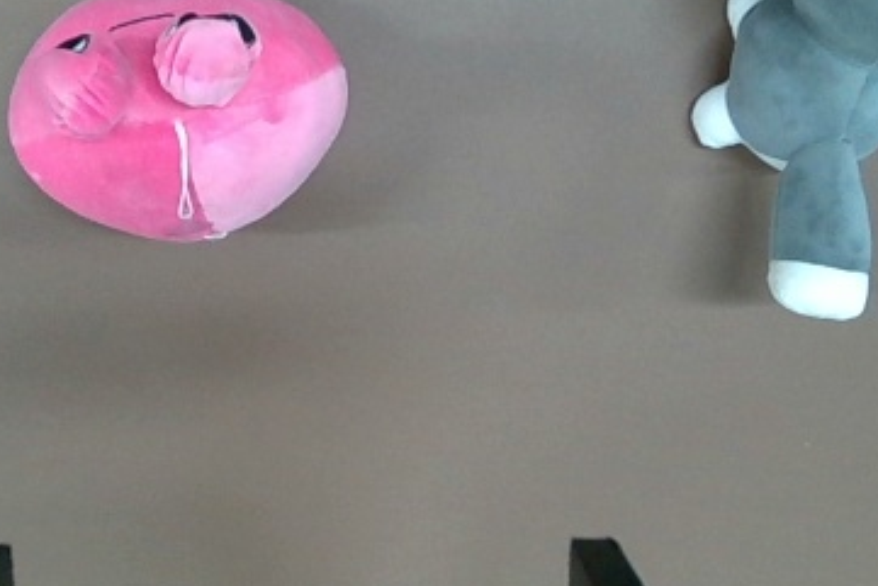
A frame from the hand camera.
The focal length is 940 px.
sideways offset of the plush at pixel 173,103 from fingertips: Left: 0.076 metres.
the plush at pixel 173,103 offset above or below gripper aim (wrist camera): Up: 0.079 metres.
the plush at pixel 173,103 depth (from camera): 0.463 metres.
